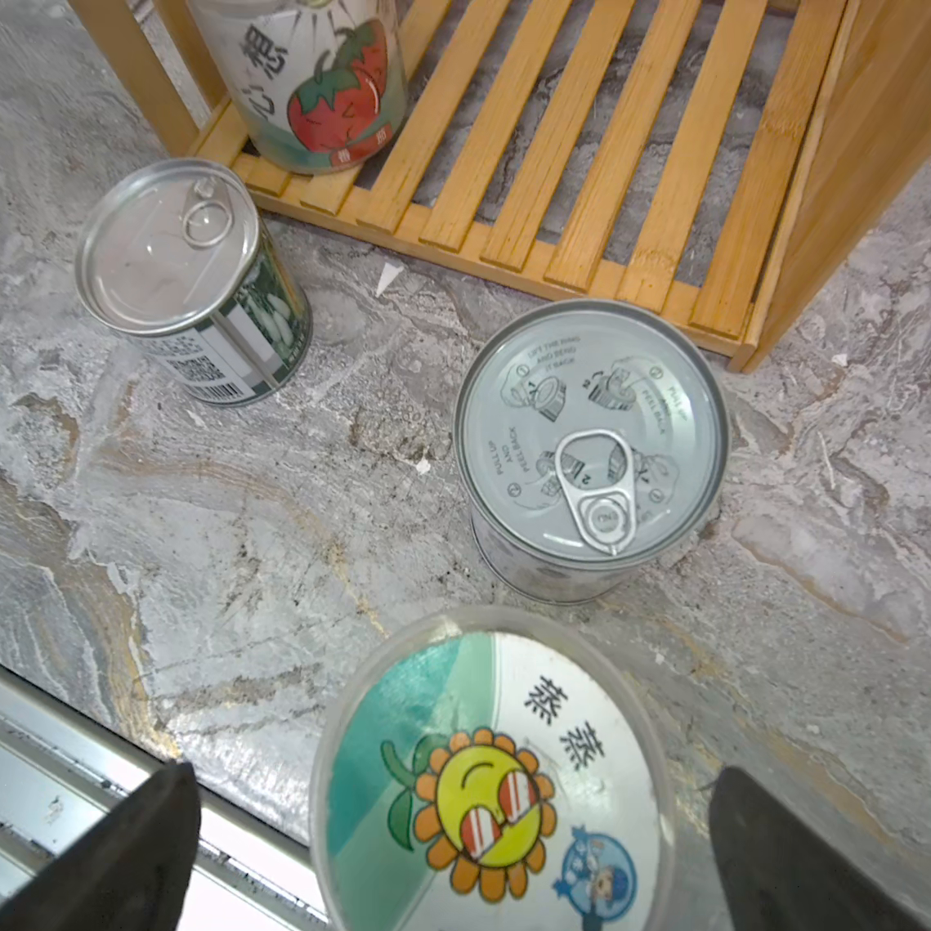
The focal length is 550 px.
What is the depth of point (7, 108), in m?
0.34
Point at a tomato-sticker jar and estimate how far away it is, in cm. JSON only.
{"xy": [306, 55], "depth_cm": 21.6}
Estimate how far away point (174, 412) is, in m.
0.26
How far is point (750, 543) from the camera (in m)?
0.22
